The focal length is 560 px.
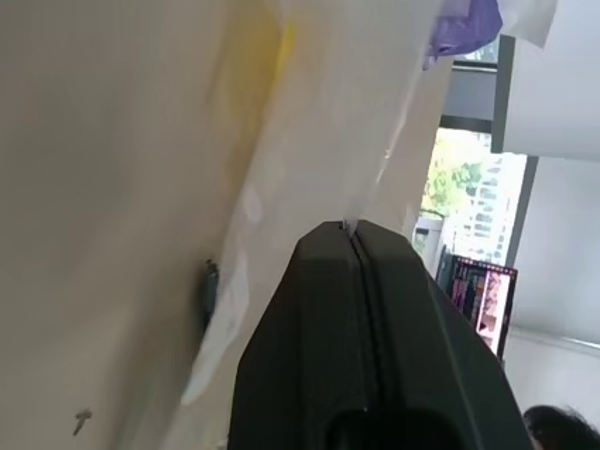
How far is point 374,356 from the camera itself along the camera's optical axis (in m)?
0.065

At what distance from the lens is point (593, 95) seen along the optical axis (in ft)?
3.608

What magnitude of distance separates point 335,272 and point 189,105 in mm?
139

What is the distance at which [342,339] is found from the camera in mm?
65

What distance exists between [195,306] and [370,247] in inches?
6.26

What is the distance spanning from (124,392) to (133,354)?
1.3 cm

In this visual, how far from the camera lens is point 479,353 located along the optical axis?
0.220 feet

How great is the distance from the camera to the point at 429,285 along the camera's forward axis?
0.236ft

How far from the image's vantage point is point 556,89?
3.649 feet

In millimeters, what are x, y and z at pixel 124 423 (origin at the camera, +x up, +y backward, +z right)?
(-70, -198, -62)

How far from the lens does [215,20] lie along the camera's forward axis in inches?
7.95

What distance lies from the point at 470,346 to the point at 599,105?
4.055ft

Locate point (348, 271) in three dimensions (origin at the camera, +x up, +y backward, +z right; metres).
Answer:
(-0.006, -0.076, 0.006)

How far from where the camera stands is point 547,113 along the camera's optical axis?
1.199 metres

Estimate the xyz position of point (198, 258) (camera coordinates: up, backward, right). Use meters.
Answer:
(-0.014, -0.223, -0.041)

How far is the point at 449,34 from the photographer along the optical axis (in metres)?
0.466
